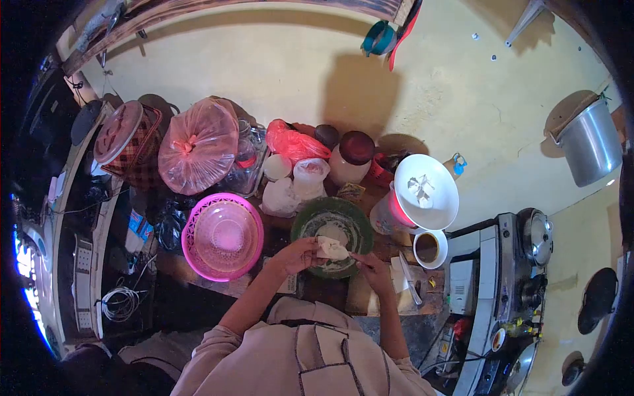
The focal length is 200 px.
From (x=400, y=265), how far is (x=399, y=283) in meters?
0.063

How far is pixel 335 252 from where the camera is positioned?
43.1 cm

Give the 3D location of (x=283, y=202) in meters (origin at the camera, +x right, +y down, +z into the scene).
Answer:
(-0.116, 0.009, 0.563)

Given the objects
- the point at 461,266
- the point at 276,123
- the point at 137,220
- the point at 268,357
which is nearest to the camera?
the point at 268,357

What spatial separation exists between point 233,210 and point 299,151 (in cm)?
27.9

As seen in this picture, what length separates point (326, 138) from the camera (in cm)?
66.9

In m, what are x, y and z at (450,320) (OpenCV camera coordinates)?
(1.075, 1.046, 1.267)

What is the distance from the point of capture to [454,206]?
0.438m

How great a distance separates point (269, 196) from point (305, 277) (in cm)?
26.0

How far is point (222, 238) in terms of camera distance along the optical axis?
59.0 cm

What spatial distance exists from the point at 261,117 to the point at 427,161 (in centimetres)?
57.1

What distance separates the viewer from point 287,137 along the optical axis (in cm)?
56.9

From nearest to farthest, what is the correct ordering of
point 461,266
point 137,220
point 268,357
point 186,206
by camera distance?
point 268,357
point 186,206
point 137,220
point 461,266

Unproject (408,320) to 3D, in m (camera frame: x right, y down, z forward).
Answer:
(0.662, 0.965, 1.304)

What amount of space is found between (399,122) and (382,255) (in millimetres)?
434

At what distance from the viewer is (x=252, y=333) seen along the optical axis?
0.888ft

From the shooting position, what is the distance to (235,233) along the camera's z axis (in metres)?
0.600

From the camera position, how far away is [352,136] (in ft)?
1.871

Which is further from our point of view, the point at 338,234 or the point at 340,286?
the point at 338,234

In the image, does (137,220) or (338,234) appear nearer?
(338,234)

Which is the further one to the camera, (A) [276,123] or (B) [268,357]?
(A) [276,123]

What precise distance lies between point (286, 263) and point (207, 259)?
32.6 cm

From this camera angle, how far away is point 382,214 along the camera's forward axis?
0.616 meters
